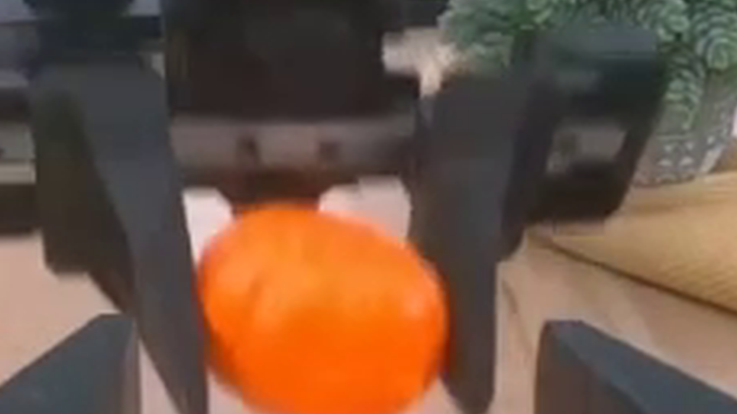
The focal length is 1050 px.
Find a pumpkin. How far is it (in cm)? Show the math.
Pixel: (318, 286)
Opposite edges: (199, 287), (439, 353)
Size in the image = √((439 − 199)² + (353 − 287)²) = 249 px
Real size ≈ 4.9 cm
Distance = focal length × real size ÷ size in the image = 1050 × 4.9 ÷ 249 = 20.7 cm
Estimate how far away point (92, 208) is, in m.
0.234
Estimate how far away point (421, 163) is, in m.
0.260
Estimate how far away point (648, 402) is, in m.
0.086
